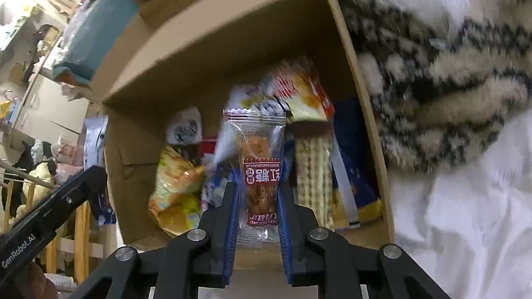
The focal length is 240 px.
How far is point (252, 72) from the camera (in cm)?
26.8
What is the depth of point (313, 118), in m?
0.166
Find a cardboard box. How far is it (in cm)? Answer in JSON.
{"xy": [222, 31], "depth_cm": 17.2}
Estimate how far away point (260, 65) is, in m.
0.256
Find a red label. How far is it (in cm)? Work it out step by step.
Position in the image: (259, 172)
Edges: (244, 172), (279, 171)
Size in the image = sqrt((279 - 244)^2 + (172 - 171)^2) = 35 px
True size: about 1.8 cm
Distance from the camera = focal length * true size / size in the image = 240 * 1.8 / 35 = 12.3 cm
